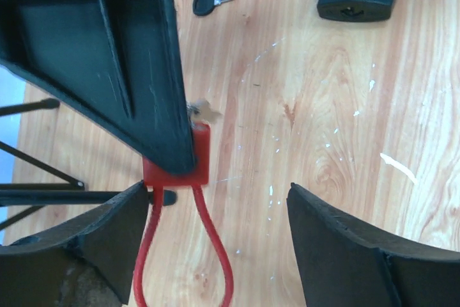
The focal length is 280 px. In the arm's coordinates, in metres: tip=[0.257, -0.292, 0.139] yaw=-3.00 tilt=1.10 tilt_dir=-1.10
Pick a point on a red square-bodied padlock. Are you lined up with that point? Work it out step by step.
Red square-bodied padlock: pixel (157, 178)
Where the gripper would land if it went straight down: (291, 188)
Offset right in the picture: about -0.019 m
Offset up in the picture: about 0.005 m
Picture right, in the arm's axes = (cos(yaw), sin(yaw)) = (cos(-3.00), sin(-3.00)) = (-0.990, -0.141)
Picture up, in the arm's axes = (-sin(yaw), cos(yaw)) = (0.141, -0.990)
Move = offset right * picture right + offset up * picture up = -0.019 * (-0.990, -0.141) + 0.005 * (0.141, -0.990) = (0.020, -0.002) m
New position = tip + move = (0.257, -0.292) + (0.020, -0.002) = (0.277, -0.294) m
Length of the move = sqrt(0.020^2 + (-0.002)^2) = 0.02010 m
Lined up (within 0.02 m)? 0.02010 >= 0.02, so no
